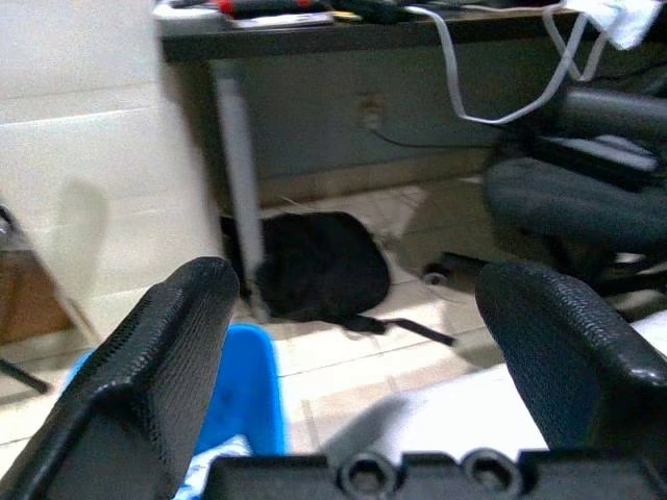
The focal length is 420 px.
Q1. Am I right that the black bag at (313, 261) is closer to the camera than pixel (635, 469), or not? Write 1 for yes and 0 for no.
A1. 0

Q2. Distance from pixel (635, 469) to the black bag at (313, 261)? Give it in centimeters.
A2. 90.5 cm

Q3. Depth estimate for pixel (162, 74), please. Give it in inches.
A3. 22.5 in

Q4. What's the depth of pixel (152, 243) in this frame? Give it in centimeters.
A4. 72.7 cm

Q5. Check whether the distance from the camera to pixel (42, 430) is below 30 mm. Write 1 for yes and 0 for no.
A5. 0

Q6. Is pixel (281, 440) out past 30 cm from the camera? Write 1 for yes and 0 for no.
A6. 1

